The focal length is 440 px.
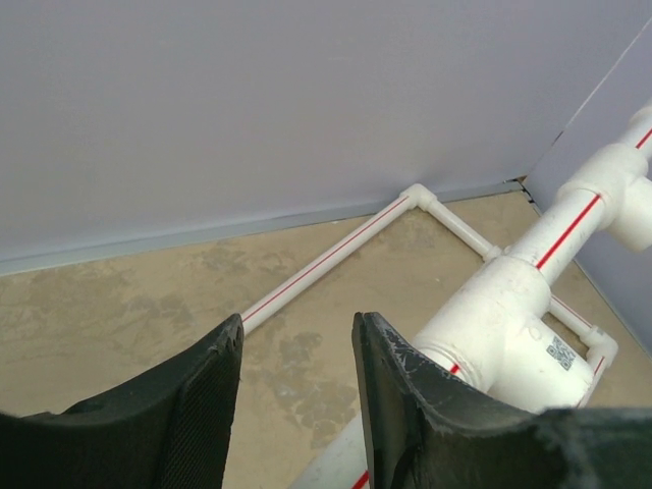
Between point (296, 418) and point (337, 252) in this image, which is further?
point (337, 252)

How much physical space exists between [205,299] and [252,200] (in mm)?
157

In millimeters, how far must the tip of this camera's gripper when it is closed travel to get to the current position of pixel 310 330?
447

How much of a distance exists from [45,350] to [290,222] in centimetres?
36.4

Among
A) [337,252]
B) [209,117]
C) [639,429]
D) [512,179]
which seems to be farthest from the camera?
[512,179]

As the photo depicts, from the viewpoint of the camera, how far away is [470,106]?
0.648m

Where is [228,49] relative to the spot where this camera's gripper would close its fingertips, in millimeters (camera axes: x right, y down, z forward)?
(-89, -218, 283)

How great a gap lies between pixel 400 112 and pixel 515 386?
49.6 centimetres

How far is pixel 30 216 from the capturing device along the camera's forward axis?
0.515 metres

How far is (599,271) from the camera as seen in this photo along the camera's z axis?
797 millimetres

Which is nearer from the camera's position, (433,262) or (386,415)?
(386,415)

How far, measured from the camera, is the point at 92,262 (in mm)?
577

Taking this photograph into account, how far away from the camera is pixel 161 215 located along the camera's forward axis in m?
0.593

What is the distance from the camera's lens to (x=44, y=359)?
0.494 m

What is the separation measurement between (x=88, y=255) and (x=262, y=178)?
0.828ft

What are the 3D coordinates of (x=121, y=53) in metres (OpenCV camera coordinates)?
(-0.185, -0.173, 0.397)

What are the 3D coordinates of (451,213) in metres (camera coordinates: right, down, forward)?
(0.215, -0.053, 0.749)

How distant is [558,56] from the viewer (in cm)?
63.8

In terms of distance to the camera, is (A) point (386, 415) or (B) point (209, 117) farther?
(B) point (209, 117)

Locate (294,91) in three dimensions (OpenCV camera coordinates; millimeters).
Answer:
(-36, -175, 503)

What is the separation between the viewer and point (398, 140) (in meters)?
0.650

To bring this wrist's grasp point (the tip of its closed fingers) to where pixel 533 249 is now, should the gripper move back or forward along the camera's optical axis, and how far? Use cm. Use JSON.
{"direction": "forward", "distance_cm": 4.9}

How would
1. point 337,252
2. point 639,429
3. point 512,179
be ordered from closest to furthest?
point 639,429, point 337,252, point 512,179

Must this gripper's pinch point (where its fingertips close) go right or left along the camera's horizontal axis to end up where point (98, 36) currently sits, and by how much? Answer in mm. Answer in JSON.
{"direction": "left", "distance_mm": 191}

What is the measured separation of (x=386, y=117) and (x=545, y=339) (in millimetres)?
477

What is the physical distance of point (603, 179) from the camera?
0.244 metres

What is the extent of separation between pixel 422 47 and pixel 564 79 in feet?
1.040
